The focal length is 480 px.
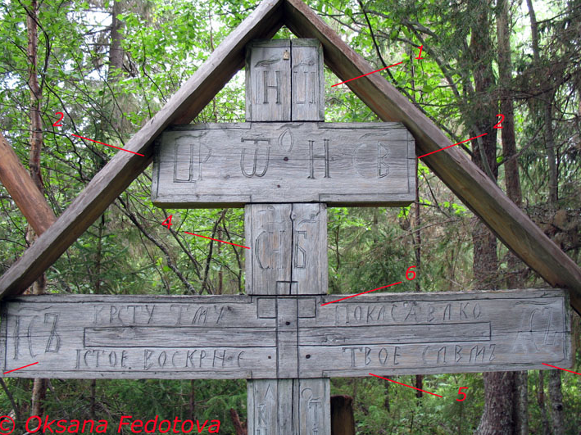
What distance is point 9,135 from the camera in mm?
5742

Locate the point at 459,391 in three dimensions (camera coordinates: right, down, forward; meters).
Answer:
(2.64, 2.71, 7.47)

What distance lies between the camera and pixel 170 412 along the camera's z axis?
204 inches

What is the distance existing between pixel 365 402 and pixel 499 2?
6.09 meters

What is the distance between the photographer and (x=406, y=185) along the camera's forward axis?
2.28 meters

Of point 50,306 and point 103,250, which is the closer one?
point 50,306

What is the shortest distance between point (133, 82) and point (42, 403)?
4.08 m

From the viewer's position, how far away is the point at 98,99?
749 cm

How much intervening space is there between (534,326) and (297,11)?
1903 mm

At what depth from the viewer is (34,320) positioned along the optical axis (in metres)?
2.22

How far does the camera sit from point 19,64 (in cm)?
526

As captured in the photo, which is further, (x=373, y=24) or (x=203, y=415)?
(x=373, y=24)

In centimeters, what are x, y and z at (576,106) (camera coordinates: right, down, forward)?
(346, -134, 574)

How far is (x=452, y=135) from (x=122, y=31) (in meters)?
4.62

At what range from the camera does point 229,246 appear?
7389 mm

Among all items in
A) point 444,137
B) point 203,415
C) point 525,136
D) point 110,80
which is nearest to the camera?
point 444,137

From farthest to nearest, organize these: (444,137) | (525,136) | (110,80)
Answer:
(110,80) > (525,136) > (444,137)

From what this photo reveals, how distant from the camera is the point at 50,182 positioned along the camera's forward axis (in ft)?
19.2

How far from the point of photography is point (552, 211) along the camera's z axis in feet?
13.6

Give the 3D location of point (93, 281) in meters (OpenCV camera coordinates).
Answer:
(-2.06, 0.67, 5.01)

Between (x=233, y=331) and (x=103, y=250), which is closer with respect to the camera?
(x=233, y=331)

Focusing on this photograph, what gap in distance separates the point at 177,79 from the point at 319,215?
529cm

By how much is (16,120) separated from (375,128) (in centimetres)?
493
